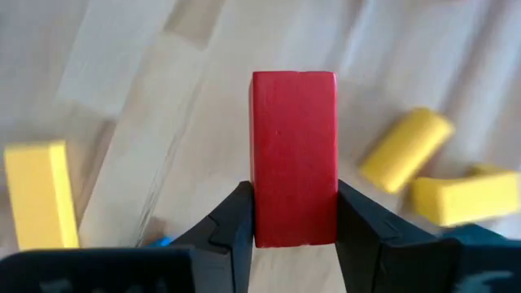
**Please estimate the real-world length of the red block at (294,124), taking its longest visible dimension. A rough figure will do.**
6 cm

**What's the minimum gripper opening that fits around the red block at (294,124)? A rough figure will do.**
3 cm

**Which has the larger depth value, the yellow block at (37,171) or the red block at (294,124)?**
the yellow block

